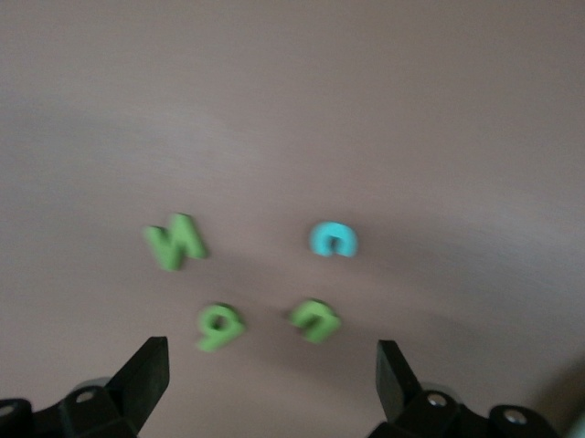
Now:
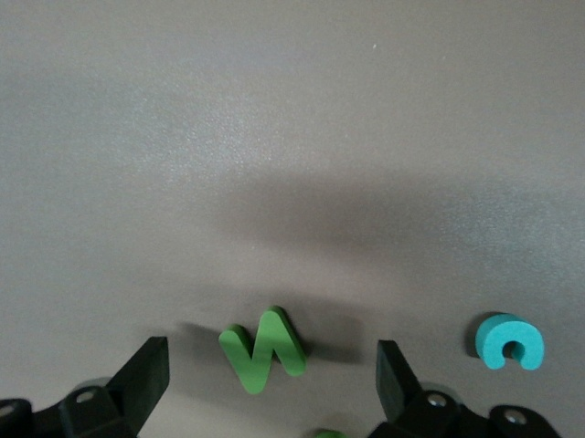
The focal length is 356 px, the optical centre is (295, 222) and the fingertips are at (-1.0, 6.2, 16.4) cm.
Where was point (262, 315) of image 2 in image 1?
[175, 216]
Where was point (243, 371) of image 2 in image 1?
[162, 255]
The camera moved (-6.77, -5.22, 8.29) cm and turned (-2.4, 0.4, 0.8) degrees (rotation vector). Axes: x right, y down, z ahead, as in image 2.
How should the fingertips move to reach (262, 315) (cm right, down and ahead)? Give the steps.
In image 1: (175, 216)
Lens distortion: small
Without the rotation = (175, 216) rotated by (2.4, -0.4, -0.8) degrees = (172, 203)
Parallax in y = 203 - 315 = -112 px
Pixels from centre = 203 - 222 = -19 px
Depth = (focal length * move down - pixels from centre * move ahead) / parallax = (356 * (-5.22) - (-19) * 8.29) / (-112) = (-1858.32 - (-157.51)) / (-112) = -1700.81 / (-112) = 15.2 cm
Right of the camera = (x - centre x) * depth / focal length = (262 - 295) * 15.2 / 356 = -1.4 cm
Down from the camera = (y - centre y) * depth / focal length = (315 - 222) * 15.2 / 356 = 4.0 cm
From the fingertips = (right, down, depth) - fingertips = (-1.4, 4.0, 15.2) - (-1.0, 6.2, 16.4) = (-0.4, -2.2, -1.2) cm
Would closing now pinch that exact spot? no
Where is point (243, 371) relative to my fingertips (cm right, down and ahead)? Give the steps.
In image 1: (162, 255)
Lens distortion: small
Without the rotation = (162, 255) rotated by (2.4, -0.4, -0.8) degrees = (160, 242)
Parallax in y = 242 - 371 = -129 px
Pixels from centre = 242 - 222 = 20 px
Depth = (focal length * move down - pixels from centre * move ahead) / parallax = (356 * (-5.22) - 20 * 8.29) / (-129) = (-1858.32 - 165.8) / (-129) = -2024.12 / (-129) = 15.7 cm
Right of the camera = (x - centre x) * depth / focal length = (243 - 295) * 15.7 / 356 = -2.3 cm
Down from the camera = (y - centre y) * depth / focal length = (371 - 222) * 15.7 / 356 = 6.6 cm
From the fingertips = (right, down, depth) - fingertips = (-2.3, 6.6, 15.7) - (-1.0, 6.2, 16.4) = (-1.3, 0.4, -0.7) cm
Would closing now pinch that exact spot? yes
